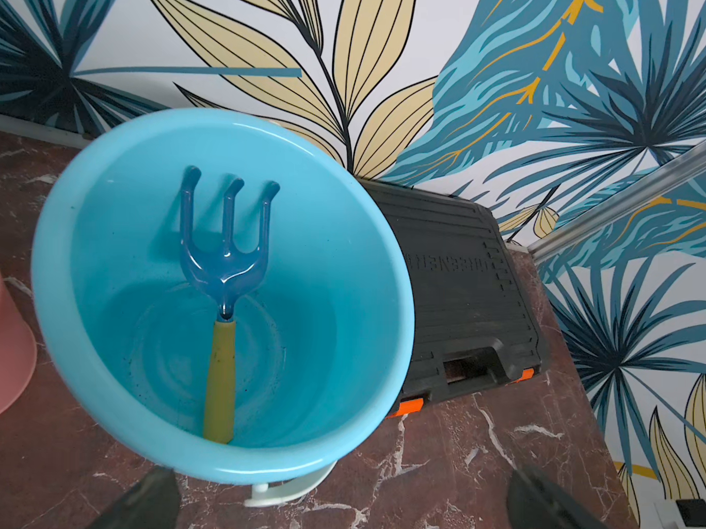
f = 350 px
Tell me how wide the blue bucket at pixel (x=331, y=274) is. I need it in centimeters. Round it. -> roughly 20 cm
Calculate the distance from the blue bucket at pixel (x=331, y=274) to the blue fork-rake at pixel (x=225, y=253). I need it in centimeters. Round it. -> 9 cm
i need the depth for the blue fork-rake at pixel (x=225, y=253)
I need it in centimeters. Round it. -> 28 cm, roughly.
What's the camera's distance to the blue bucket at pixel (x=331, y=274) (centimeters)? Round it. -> The blue bucket at pixel (x=331, y=274) sits about 31 cm away.
